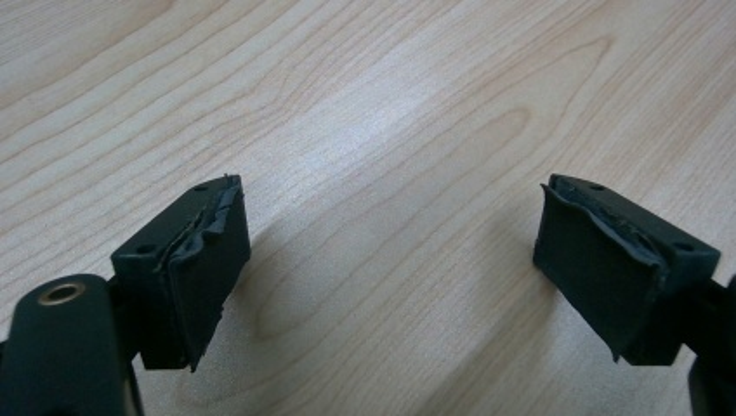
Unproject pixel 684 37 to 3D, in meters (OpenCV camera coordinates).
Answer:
(0.114, -0.062, 0.135)

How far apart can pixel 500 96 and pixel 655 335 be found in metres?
0.085

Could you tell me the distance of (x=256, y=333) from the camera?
0.302ft

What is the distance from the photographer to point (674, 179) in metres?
0.110

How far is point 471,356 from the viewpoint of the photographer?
3.54 inches

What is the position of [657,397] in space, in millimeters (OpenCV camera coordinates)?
(67, 44, 86)

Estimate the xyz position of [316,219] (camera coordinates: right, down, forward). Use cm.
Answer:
(-1.4, 0.3, 10.5)

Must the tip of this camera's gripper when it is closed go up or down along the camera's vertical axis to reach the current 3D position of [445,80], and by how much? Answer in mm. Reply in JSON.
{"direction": "up", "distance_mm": 45}

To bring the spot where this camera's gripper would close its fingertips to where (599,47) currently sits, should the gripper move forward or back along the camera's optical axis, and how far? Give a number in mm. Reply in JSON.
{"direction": "forward", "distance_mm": 21}

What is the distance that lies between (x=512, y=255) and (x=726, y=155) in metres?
0.077

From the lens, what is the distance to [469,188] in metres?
0.109

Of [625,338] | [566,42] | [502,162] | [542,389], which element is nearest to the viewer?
[625,338]

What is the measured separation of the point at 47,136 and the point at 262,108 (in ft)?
0.218

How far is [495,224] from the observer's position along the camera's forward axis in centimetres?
10.4

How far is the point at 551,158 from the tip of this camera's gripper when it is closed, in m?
0.048

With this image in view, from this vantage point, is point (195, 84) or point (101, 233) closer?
point (101, 233)

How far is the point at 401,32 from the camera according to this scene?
135 mm

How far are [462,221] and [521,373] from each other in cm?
4.0

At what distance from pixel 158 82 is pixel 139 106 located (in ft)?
0.036

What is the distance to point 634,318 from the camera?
62mm

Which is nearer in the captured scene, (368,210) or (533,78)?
(368,210)

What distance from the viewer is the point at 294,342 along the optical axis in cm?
9.1

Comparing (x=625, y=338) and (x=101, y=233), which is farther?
(x=101, y=233)

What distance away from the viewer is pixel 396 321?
93mm

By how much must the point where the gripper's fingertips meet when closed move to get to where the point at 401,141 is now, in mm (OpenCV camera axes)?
(1, -22, 4)

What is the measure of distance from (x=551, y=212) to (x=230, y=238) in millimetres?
70

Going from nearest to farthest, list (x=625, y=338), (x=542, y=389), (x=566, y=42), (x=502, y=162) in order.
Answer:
(x=625, y=338)
(x=542, y=389)
(x=502, y=162)
(x=566, y=42)
